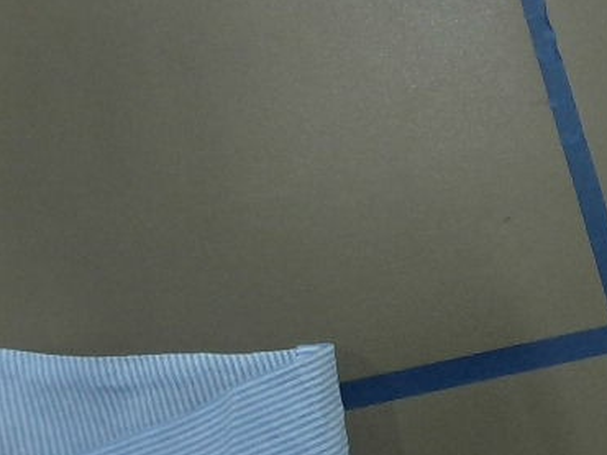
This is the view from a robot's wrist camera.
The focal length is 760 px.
<question>More than 0.15 m between the camera and the spot at pixel x=379, y=92?</question>
<answer>yes</answer>
<question>Distance between the spot at pixel x=379, y=92 and the spot at pixel x=87, y=260 please
A rough figure will do. Use a full sentence.</question>
<answer>The spot at pixel x=379, y=92 and the spot at pixel x=87, y=260 sit about 0.13 m from each other.</answer>
<question>How far is the spot at pixel x=28, y=307 to the spot at pixel x=109, y=128? A rough figure will do. Use a full sentence.</question>
<answer>The spot at pixel x=109, y=128 lies at a distance from the spot at pixel x=28, y=307 of about 0.08 m.</answer>
<question>The spot at pixel x=404, y=386 — depth? A rough figure will do. Use a full sentence.</question>
<answer>Looking through the camera, the spot at pixel x=404, y=386 is about 0.28 m away.</answer>
<question>camera to the spot at pixel x=109, y=128 distance pls
A rough figure will do. Use a full sentence.</question>
<answer>The spot at pixel x=109, y=128 has a depth from the camera of 0.31 m.</answer>
<question>how about the spot at pixel x=87, y=260, is it farther than 0.2 m from the camera</question>
<answer>yes</answer>
<question>What's the distance to the spot at pixel x=28, y=307 from the camera position? A rough figure will do. Use a full sentence.</question>
<answer>Measured from the camera, the spot at pixel x=28, y=307 is 0.30 m away.</answer>
